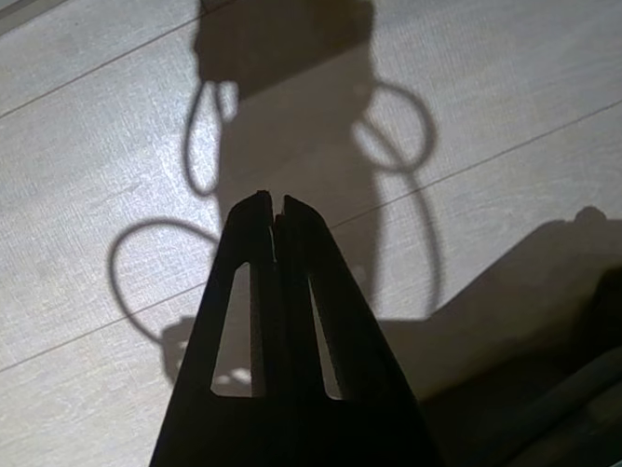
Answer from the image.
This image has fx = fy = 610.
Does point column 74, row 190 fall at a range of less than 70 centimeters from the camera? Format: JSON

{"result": true}

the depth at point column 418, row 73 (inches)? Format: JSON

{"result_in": 19.4}

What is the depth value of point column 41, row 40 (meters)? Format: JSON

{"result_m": 0.447}

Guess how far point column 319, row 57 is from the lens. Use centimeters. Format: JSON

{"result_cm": 47.8}

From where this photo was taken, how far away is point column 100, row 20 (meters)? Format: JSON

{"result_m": 0.449}

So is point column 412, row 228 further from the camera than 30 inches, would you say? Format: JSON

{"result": false}

